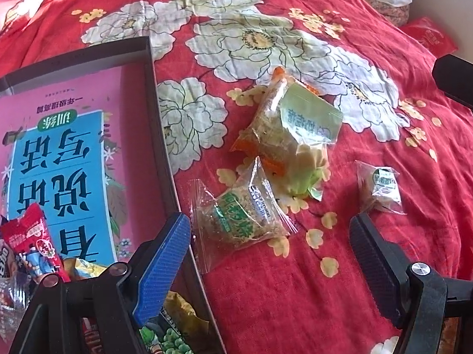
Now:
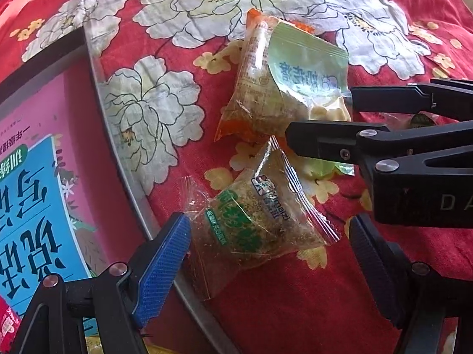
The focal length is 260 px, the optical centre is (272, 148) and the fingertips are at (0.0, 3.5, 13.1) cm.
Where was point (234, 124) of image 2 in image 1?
[246, 144]
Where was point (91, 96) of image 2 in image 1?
[144, 93]
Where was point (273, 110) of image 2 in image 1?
[275, 141]
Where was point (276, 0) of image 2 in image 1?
[298, 60]
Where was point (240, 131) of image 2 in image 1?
[249, 150]
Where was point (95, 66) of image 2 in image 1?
[153, 73]
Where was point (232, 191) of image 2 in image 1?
[234, 194]
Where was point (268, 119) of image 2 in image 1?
[270, 146]
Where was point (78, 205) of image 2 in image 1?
[115, 168]
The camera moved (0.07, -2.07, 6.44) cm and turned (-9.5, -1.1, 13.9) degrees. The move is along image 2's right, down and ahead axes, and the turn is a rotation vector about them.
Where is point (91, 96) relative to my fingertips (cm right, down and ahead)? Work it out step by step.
Same point in image 1: (144, 93)
Lens distortion: too large to triangulate
Estimated depth: about 16.3 cm
Right of the camera: about -14.0 cm
Down from the camera: about -4.0 cm
From the fingertips = (right, down, depth) - fingertips = (-14.0, -4.0, 16.3) - (0.0, 3.5, 13.1) = (-14.0, -7.5, 3.2) cm
Between the fingers? no
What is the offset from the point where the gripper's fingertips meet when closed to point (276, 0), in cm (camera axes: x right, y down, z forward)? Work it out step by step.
Same point in image 1: (298, 60)
Lens distortion: too large to triangulate
Estimated depth: about 21.5 cm
Right of the camera: about 0.4 cm
Down from the camera: about -13.9 cm
From the fingertips = (right, down, depth) - fingertips = (0.4, -13.9, 21.5) - (0.0, 3.5, 13.1) = (0.4, -17.4, 8.4) cm
Between the fingers? no
